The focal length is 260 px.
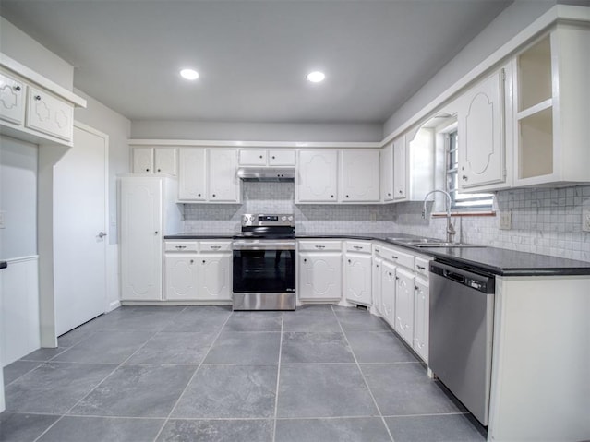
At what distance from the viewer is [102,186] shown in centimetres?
297

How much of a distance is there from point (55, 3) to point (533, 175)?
10.1 ft

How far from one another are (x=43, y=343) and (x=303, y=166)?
319 centimetres

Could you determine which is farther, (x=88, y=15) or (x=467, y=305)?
(x=88, y=15)

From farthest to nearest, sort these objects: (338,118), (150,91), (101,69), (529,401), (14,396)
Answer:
(338,118)
(150,91)
(101,69)
(14,396)
(529,401)

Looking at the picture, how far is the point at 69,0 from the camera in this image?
5.35 ft

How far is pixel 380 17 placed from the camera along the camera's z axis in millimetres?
1747

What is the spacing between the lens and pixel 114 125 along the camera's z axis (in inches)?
130

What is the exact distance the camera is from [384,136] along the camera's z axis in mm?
3716

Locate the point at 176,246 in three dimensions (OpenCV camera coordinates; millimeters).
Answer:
(-1479, 324, 3239)

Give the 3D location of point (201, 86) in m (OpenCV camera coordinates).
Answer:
(-0.96, -1.39, 2.67)

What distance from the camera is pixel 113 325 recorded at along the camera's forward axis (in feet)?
8.84

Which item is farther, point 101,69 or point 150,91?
point 150,91

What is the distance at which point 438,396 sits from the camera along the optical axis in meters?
1.63

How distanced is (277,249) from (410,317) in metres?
1.61

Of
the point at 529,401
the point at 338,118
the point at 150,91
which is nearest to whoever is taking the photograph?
the point at 529,401

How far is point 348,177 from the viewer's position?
3.57 metres

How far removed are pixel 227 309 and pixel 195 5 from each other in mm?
2919

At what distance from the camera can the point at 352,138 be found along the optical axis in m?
3.76

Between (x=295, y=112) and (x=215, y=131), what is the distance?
3.94ft

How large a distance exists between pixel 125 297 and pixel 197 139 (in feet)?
7.42

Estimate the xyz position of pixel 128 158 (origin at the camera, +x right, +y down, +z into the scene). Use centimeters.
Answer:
(-226, -85, 351)

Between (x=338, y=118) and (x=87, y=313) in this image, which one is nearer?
(x=87, y=313)
